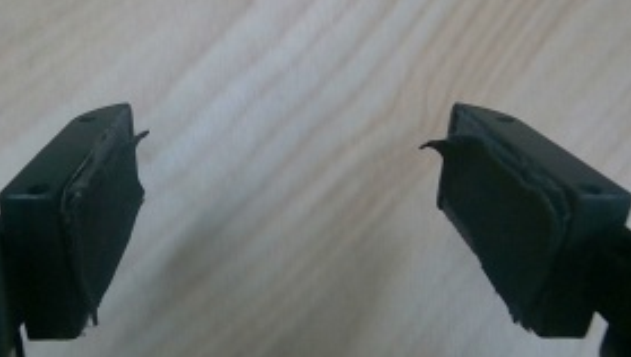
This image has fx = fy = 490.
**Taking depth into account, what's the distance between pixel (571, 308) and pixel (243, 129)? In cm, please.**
9

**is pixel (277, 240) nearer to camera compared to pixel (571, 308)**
no

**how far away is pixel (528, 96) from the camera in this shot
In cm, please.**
15

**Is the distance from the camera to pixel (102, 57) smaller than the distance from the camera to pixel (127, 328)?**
no

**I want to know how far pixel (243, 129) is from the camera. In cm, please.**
14

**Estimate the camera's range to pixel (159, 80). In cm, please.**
14

